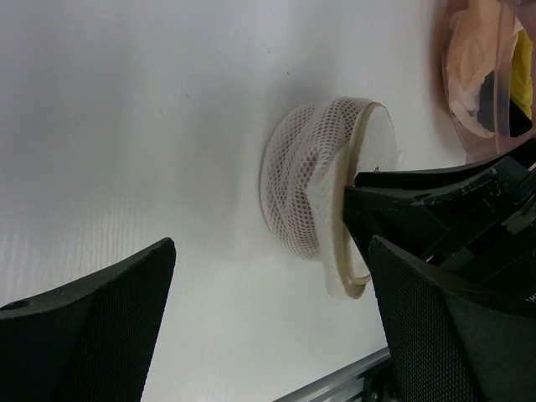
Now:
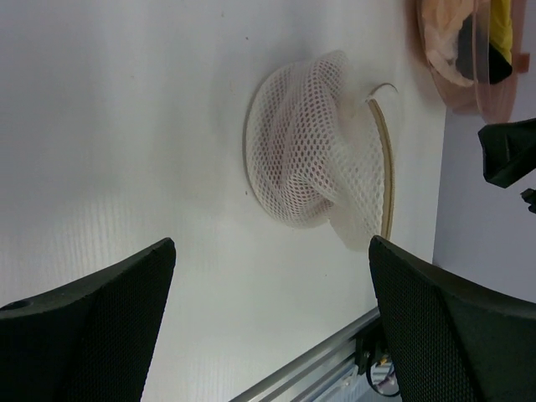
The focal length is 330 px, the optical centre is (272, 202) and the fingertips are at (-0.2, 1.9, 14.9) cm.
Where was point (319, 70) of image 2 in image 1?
[337, 106]
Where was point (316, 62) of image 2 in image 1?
[336, 99]
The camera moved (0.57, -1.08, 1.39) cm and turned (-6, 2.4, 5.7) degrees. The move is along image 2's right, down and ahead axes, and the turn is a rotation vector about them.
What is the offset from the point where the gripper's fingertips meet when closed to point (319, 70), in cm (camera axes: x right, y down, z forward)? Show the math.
In image 1: (337, 106)
Lens distortion: small
Without the rotation = (337, 106) rotated by (6, -2.4, -5.7) degrees = (313, 62)
Parallax in y = 62 - 70 = -8 px, too small to triangulate
Depth ~ 26.8 cm
Right of the camera = (x - centre x) * depth / focal length = (319 - 272) * 26.8 / 330 = 3.8 cm
Down from the camera = (y - centre y) * depth / focal length = (70 - 202) * 26.8 / 330 = -10.7 cm
Offset = (right, down, depth) - fingertips = (3.8, -10.7, 26.8) - (-0.2, 1.9, 14.9) = (4.0, -12.6, 11.9) cm
Would closing now pinch that exact spot? no
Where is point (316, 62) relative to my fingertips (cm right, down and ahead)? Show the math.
In image 1: (336, 99)
Lens distortion: small
Without the rotation = (336, 99) rotated by (6, -2.4, -5.7) degrees = (311, 55)
Parallax in y = 55 - 62 = -7 px, too small to triangulate
Depth ~ 27.1 cm
Right of the camera = (x - centre x) * depth / focal length = (316 - 272) * 27.1 / 330 = 3.6 cm
Down from the camera = (y - centre y) * depth / focal length = (62 - 202) * 27.1 / 330 = -11.5 cm
Offset = (right, down, depth) - fingertips = (3.6, -11.5, 27.1) - (-0.2, 1.9, 14.9) = (3.8, -13.4, 12.2) cm
Would closing now pinch that exact spot? no
